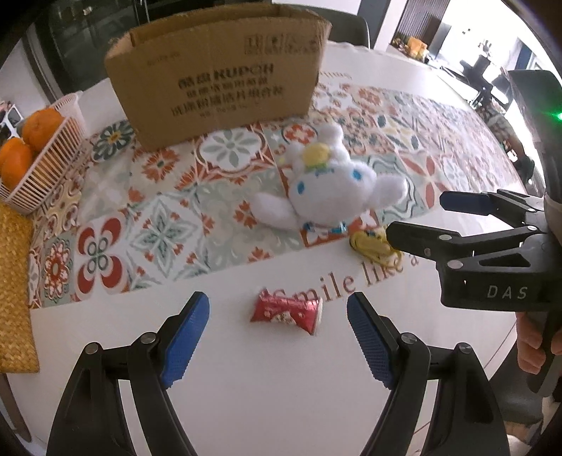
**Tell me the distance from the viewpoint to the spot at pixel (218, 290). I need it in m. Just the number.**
0.190

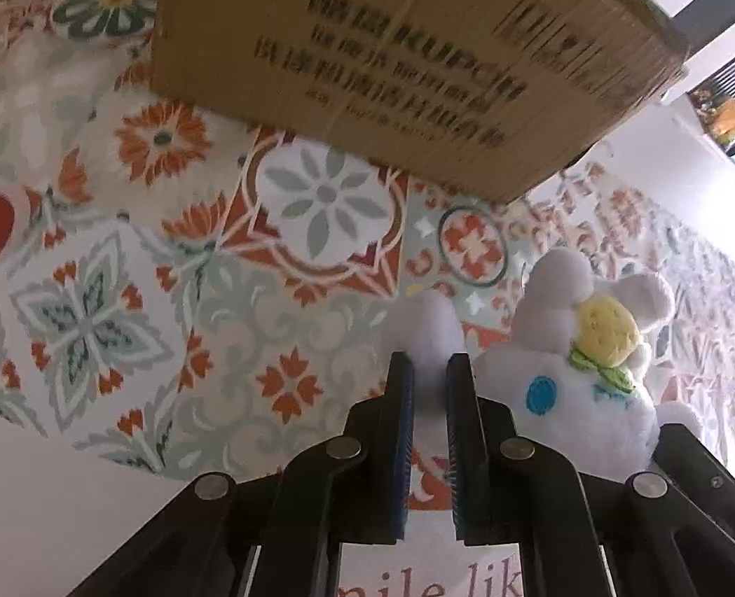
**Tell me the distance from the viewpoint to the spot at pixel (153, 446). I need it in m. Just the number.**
0.153

